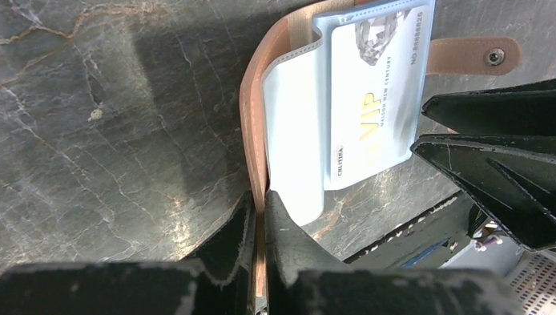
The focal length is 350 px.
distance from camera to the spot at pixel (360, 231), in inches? 10.6 inches
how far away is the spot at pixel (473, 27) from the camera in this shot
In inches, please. 9.2 inches
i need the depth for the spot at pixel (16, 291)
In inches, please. 1.2 inches
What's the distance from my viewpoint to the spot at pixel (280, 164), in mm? 142 millimeters
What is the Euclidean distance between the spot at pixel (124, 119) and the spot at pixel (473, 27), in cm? 22.9 centimeters
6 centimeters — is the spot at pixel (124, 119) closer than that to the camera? No
